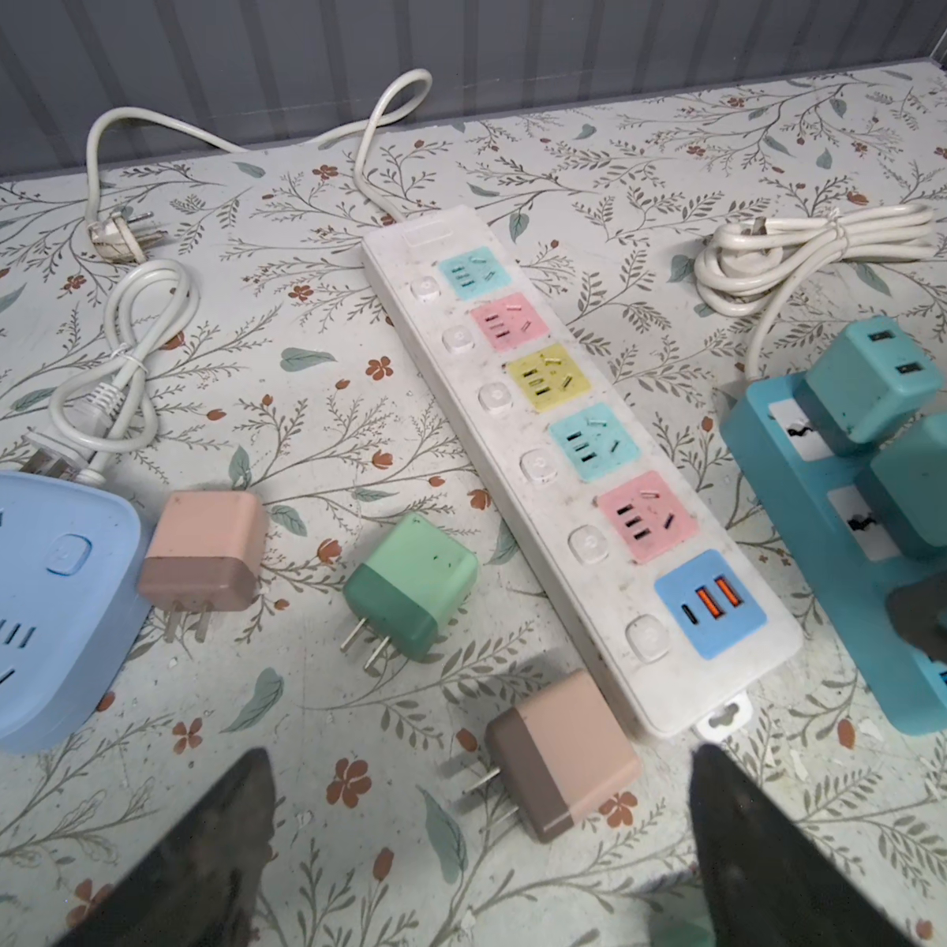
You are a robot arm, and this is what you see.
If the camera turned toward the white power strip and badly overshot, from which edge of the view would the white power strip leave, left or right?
left
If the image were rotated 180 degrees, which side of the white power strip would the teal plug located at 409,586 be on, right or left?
right
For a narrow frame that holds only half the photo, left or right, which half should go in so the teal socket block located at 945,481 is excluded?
left
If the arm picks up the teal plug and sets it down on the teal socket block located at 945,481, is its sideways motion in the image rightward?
yes
